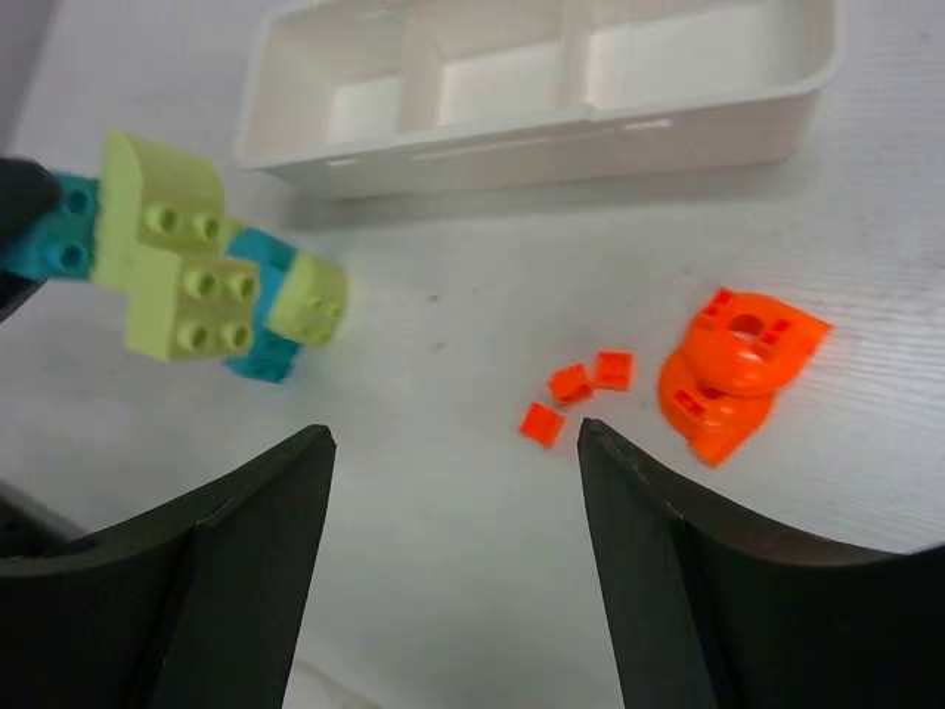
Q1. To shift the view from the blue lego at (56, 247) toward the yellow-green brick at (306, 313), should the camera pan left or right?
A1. Right

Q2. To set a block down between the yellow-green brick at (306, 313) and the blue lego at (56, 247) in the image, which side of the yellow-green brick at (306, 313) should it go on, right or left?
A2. Left

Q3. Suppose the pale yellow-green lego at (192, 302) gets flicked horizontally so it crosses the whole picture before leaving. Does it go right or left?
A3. Right

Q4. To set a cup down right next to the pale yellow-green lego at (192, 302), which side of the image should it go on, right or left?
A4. Left

